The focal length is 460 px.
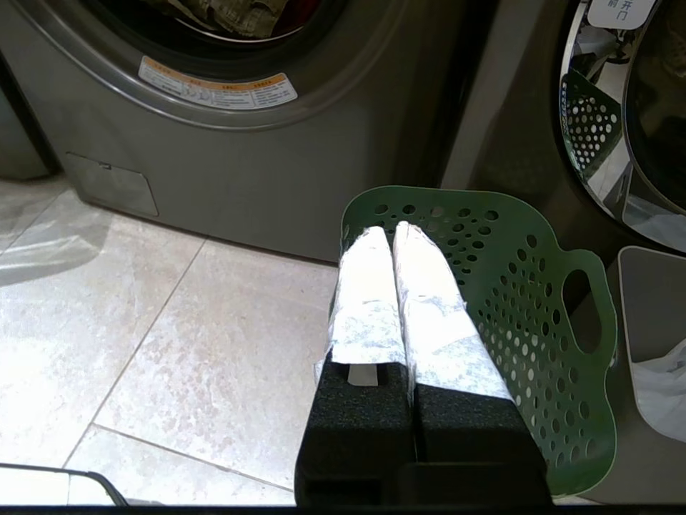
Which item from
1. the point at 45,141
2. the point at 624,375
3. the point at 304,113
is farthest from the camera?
the point at 45,141

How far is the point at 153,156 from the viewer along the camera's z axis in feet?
2.635

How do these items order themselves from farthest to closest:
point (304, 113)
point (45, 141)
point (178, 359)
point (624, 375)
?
point (45, 141) → point (178, 359) → point (304, 113) → point (624, 375)

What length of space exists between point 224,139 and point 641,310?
0.693 metres

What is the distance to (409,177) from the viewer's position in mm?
730

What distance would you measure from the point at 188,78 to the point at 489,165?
0.463m

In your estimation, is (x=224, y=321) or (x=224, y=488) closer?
(x=224, y=488)

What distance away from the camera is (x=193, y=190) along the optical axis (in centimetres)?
85.0

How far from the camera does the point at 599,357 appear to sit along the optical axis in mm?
497

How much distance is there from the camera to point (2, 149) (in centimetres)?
93.3

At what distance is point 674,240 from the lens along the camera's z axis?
1.923 feet

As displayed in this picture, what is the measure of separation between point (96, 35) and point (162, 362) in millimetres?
525

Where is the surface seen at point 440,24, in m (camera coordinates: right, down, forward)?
(0.113, -0.270, 0.531)

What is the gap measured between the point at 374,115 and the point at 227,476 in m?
0.573

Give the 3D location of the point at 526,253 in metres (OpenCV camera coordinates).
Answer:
(0.264, -0.005, 0.657)

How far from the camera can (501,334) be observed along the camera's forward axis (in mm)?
738

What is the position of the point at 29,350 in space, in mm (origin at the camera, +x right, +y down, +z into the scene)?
(-536, 159, 792)

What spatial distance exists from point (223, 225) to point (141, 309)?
21.6 cm

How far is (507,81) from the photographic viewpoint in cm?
53.5

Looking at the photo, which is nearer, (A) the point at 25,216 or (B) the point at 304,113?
(B) the point at 304,113

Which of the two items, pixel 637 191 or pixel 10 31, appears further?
pixel 10 31

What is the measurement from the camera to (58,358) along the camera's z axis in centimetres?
78.7

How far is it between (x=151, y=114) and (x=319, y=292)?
1.413 ft
